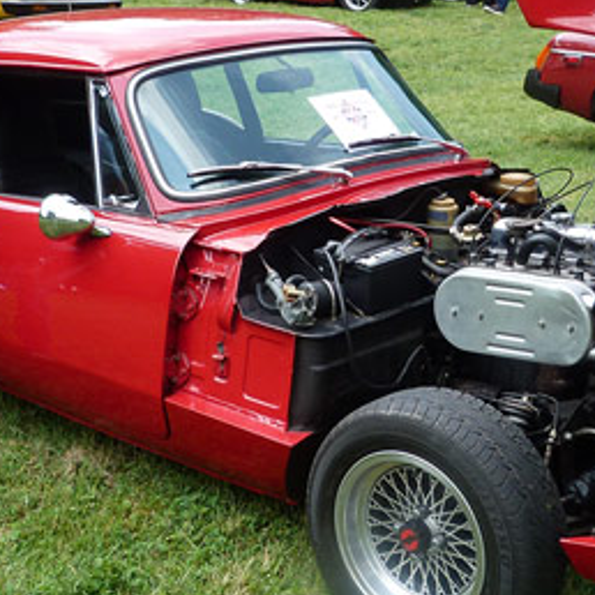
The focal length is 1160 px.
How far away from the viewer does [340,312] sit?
11.0 ft

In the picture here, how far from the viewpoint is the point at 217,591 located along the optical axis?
11.3 feet

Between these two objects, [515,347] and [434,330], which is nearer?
[515,347]

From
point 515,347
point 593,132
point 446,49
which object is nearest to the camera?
point 515,347

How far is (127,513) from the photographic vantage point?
3884 millimetres

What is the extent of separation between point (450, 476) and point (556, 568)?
13.4 inches

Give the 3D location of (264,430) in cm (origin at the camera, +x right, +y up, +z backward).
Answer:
(-10, -38, -337)

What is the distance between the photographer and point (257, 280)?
3.46m

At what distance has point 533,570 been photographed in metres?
2.87

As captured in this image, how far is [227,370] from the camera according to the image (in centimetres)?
346

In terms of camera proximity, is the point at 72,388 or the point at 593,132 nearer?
the point at 72,388

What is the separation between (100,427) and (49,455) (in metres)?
0.40

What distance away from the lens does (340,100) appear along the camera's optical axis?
4221mm

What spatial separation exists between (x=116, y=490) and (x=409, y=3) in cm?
1512

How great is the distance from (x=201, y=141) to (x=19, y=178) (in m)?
0.99

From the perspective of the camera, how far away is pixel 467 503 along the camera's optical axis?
2943mm

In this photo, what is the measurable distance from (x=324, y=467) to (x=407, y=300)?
601mm

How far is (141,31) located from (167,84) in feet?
1.35

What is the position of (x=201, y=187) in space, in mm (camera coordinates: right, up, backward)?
(-308, 354, -3720)

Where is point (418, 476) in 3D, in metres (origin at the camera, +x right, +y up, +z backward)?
(0.32, -0.47, -3.12)

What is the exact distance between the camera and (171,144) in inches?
149

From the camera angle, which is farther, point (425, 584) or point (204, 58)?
point (204, 58)

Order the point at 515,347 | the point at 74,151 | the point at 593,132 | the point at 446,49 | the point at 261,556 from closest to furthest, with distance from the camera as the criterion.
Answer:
the point at 515,347 → the point at 261,556 → the point at 74,151 → the point at 593,132 → the point at 446,49
